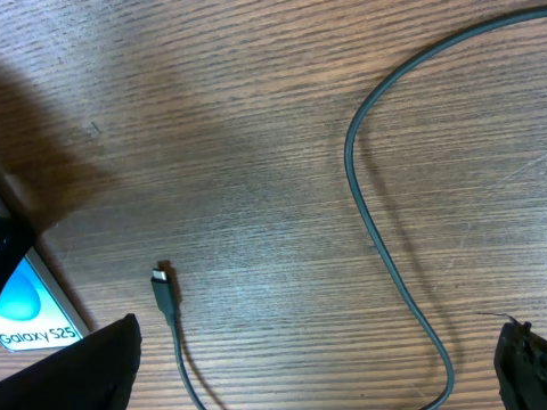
the phone left-right offset: Left 183 mm.
the phone camera range: 235 mm.
